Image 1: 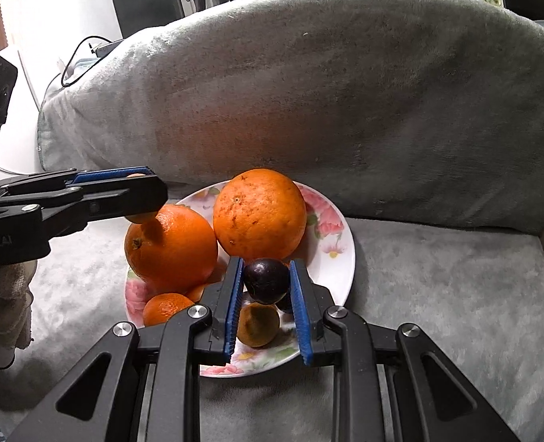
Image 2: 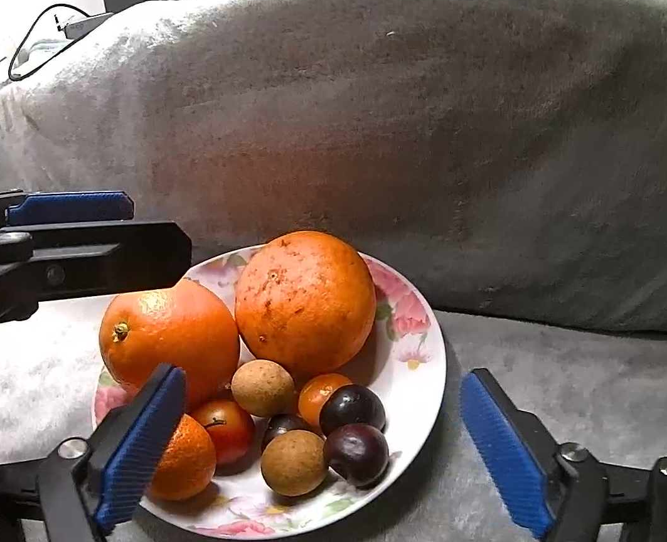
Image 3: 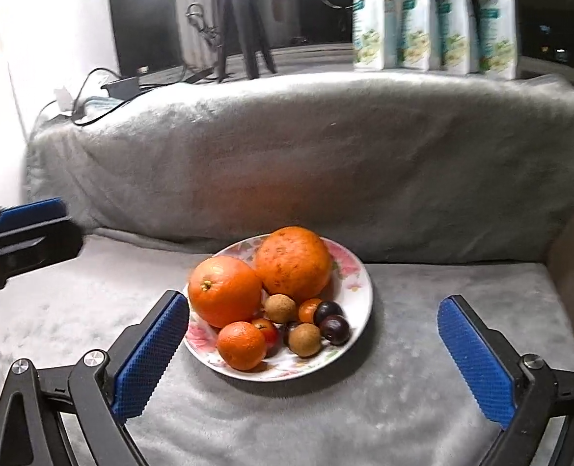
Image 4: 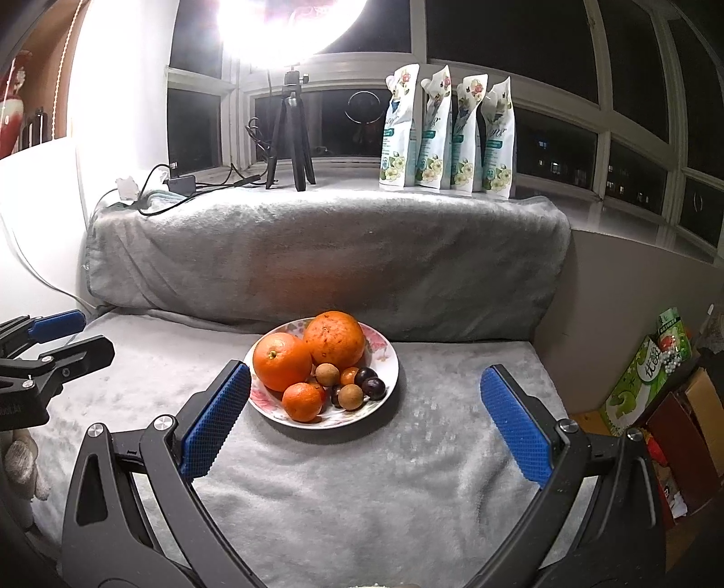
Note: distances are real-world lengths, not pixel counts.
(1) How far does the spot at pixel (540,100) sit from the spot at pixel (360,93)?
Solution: approximately 73.1cm
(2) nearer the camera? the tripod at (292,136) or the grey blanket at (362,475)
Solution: the grey blanket
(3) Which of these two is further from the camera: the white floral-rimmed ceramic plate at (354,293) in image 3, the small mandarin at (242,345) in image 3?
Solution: the white floral-rimmed ceramic plate
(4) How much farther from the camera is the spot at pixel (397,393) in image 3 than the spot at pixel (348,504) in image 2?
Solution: 8.0cm
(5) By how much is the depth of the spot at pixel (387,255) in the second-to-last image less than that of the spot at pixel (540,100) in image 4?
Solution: 45.2cm
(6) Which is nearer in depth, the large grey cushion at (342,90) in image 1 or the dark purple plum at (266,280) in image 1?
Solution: the dark purple plum
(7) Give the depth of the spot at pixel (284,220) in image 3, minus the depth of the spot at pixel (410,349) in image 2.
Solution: 14.2cm
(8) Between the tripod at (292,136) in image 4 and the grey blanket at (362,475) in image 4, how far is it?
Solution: approximately 44.6cm
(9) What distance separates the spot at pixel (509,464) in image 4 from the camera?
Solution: approximately 20.0cm
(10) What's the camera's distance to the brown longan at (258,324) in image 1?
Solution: approximately 12.5cm
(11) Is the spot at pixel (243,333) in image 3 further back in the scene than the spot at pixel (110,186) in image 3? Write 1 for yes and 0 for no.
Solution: 0
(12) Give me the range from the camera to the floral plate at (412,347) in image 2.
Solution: approximately 18.0cm
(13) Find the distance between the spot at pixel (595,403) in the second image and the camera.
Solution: approximately 15.7cm
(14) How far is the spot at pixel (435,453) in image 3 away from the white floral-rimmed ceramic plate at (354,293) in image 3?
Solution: approximately 15.9cm
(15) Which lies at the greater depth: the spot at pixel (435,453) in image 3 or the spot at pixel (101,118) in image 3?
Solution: the spot at pixel (101,118) in image 3
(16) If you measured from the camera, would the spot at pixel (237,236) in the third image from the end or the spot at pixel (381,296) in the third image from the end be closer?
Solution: the spot at pixel (381,296) in the third image from the end
